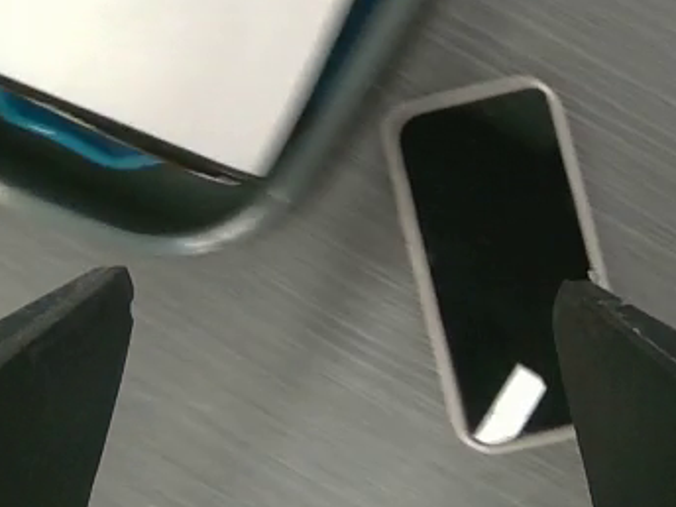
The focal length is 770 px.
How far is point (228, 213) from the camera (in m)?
0.284
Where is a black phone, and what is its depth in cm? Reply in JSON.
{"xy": [482, 162], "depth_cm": 33.6}
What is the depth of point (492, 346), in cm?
33.0
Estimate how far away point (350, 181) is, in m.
0.342
